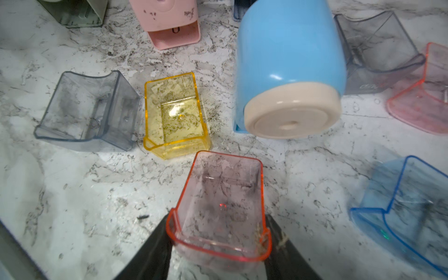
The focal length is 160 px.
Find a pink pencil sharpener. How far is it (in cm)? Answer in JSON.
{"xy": [168, 20], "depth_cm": 14.3}
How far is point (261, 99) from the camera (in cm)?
8.0
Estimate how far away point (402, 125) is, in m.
0.144
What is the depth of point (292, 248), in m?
0.073
